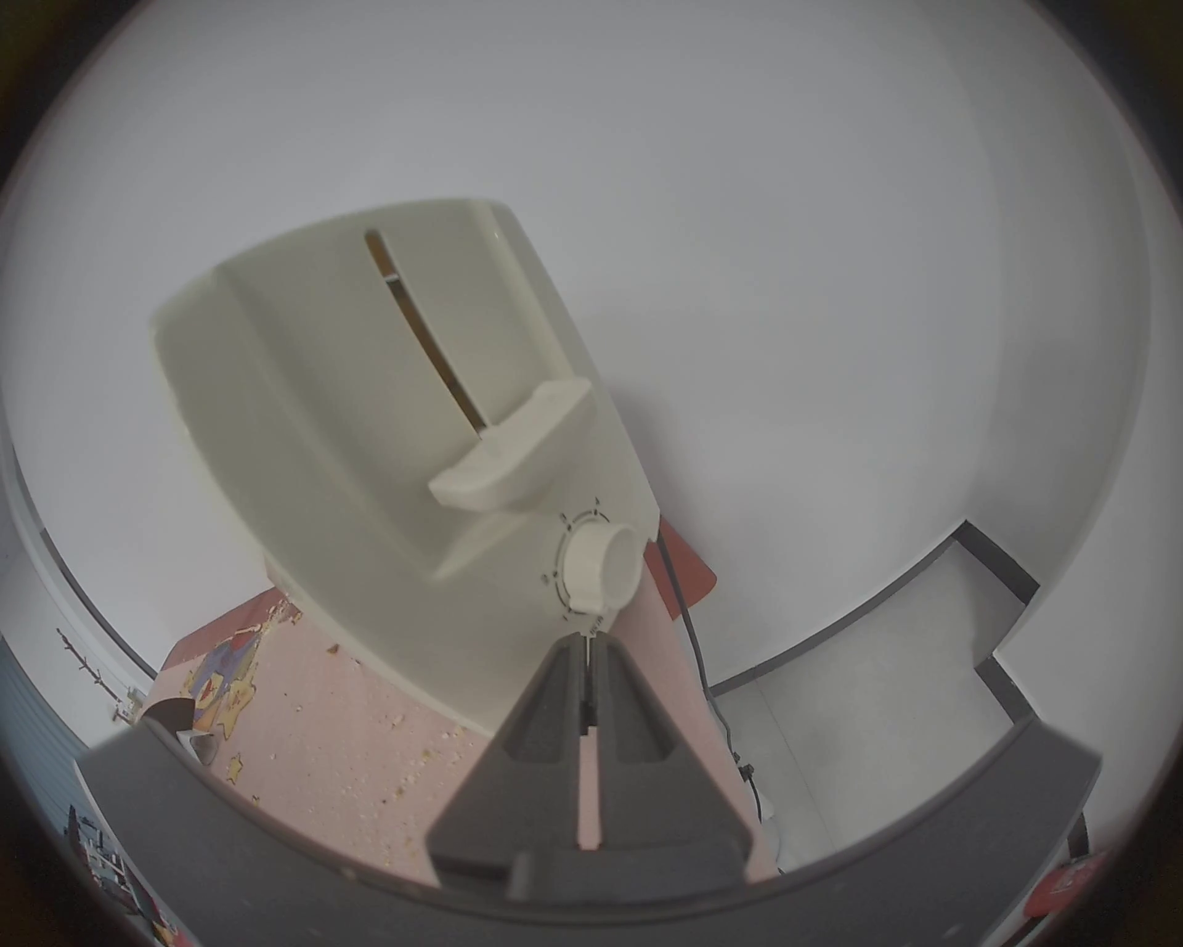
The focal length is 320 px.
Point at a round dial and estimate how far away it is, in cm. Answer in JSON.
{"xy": [601, 566], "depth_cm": 9.2}
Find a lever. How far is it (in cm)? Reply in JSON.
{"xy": [510, 459], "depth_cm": 6.5}
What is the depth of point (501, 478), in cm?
6.2
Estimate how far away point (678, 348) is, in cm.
27.6
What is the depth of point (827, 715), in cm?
55.1
